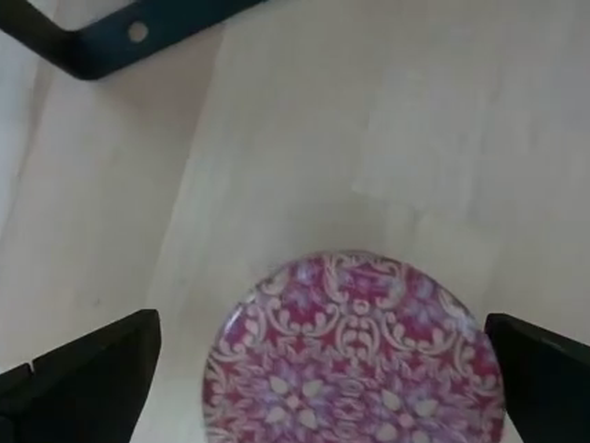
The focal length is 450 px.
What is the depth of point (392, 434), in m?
0.088
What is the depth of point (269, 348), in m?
0.090
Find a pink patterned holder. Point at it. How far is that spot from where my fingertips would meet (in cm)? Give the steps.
Where the fingertips would meet: pixel (319, 331), depth: about 11.0 cm
Pink patterned holder: pixel (354, 394), depth: about 8.9 cm
Forward = object depth - fingertip depth = 8.9 - 11.0 = -2.1 cm
Right of the fingertips: about 0.5 cm
Down from the fingertips: about 0.9 cm
Distance = sqrt(forward^2 + right^2 + down^2) = sqrt((-2.1)^2 + 0.5^2 + 0.9^2) = 2.3 cm
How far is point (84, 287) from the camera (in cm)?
13.3
